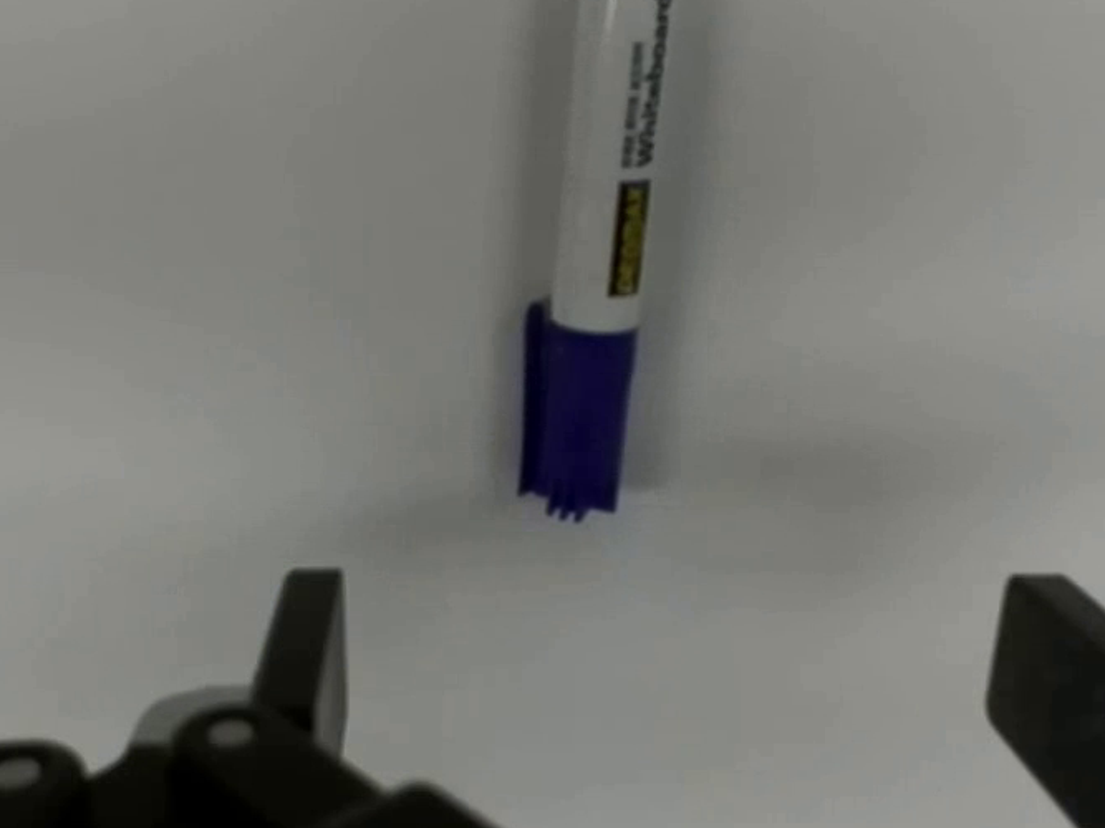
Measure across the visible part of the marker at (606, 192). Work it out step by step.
Real size: about 1.5 cm
Opposite edges: (562, 187), (654, 198)
Apparent size = sqrt((654 - 562)^2 + (198 - 187)^2) = 93 px
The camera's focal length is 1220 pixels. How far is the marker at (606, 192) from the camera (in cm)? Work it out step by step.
Depth = focal length * real size / apparent size = 1220 * 1.5 / 93 = 19.7 cm
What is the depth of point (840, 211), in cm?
21.4
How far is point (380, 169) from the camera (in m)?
0.209
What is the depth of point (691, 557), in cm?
24.6
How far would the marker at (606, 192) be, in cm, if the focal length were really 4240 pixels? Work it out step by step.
Depth = focal length * real size / apparent size = 4240 * 1.5 / 93 = 68.4 cm
